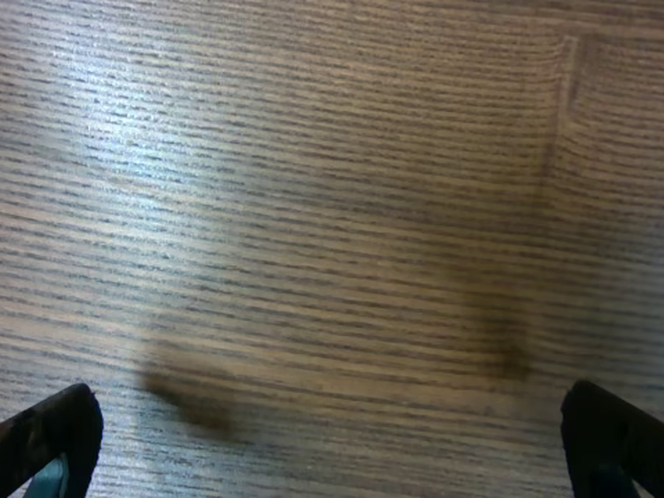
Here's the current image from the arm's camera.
<question>What's the depth to pixel column 93, row 150 (cm)? A rough figure will do. Number only.</question>
<answer>11</answer>
<question>does pixel column 554, row 257 exceed 5 centimeters in distance from the camera
True or false?</question>
<answer>true</answer>
<question>Distance of pixel column 21, row 296 from the lens (cm)? A rough figure will do. Number only.</question>
<answer>11</answer>
<question>What depth would a depth sensor at the camera report for pixel column 603, row 166 (cm)? A rough figure will do. Number only.</question>
<answer>11</answer>
<question>Estimate the distance from the camera to pixel column 125, row 174. Report lengths in cm. A rough figure will do. Number only.</question>
<answer>11</answer>
<question>If I'm looking through this camera, how far away is pixel column 323, row 82 (cm)? A rough figure will do. Number only.</question>
<answer>11</answer>
